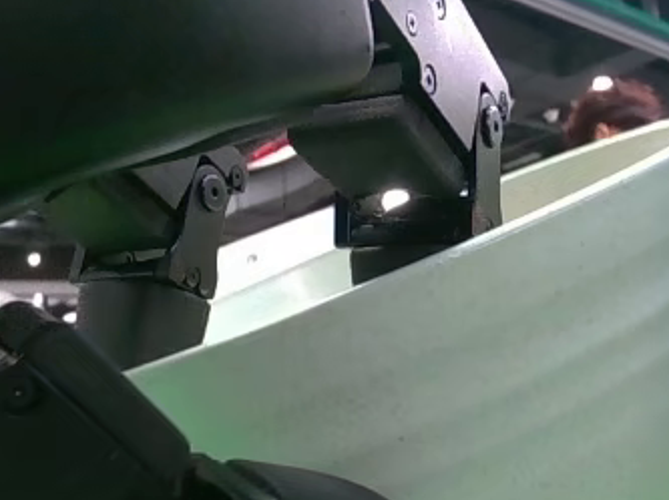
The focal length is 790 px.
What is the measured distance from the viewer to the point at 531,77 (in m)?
5.218

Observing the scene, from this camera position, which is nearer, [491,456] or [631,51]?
[491,456]

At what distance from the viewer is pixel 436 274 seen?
0.112 metres

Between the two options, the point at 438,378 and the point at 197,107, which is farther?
the point at 438,378

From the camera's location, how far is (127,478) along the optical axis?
0.256ft

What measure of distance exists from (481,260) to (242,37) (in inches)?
2.25

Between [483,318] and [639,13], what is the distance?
199.68 inches

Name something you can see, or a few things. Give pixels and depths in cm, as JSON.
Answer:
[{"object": "bowl", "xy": [539, 422], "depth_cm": 12.0}]

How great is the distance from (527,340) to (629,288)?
20 mm

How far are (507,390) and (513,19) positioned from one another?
4.858 m

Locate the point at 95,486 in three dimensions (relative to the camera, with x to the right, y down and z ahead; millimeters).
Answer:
(-23, 23, 76)

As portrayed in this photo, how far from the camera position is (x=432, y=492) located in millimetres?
118

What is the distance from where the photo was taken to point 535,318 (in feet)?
0.381

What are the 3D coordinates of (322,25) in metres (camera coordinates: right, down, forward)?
(-0.001, -0.021, 0.075)

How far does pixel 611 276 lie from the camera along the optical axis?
0.392 ft

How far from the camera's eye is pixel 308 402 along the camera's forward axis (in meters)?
0.114

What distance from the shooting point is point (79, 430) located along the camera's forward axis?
0.247 ft
